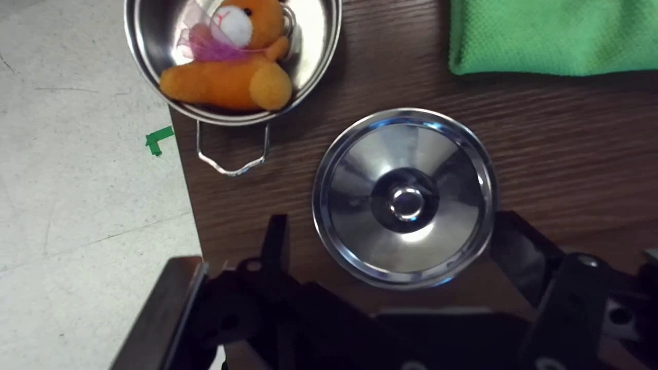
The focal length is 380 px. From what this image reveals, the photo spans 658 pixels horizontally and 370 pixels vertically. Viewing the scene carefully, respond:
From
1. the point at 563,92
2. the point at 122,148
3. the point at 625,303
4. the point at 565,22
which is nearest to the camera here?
the point at 625,303

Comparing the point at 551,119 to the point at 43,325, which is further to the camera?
the point at 43,325

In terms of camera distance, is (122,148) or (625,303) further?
(122,148)

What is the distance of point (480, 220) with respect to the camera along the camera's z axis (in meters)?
0.202

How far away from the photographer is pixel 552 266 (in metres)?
0.112

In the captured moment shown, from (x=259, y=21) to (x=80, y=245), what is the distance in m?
1.081

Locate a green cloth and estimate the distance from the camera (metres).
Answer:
(554, 36), 0.172 metres

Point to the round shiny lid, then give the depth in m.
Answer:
(404, 200), 0.206 m

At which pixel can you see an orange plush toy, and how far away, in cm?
(221,82), 17.6 cm

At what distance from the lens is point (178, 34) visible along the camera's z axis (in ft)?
0.643

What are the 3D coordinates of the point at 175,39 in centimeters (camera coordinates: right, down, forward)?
(-8.0, -7.6, 19.6)

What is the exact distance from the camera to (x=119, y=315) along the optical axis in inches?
40.59

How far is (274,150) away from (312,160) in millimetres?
22

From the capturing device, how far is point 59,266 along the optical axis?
102.7 cm

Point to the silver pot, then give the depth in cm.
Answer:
[315,49], 19.2 cm

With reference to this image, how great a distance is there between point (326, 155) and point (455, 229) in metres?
0.081

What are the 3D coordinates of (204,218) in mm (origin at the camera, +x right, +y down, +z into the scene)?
(-73, 19, 221)

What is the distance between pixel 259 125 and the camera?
0.209m

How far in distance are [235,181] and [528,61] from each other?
16.2 centimetres

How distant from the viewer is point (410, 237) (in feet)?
0.684

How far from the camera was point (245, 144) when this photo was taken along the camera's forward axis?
21.2cm
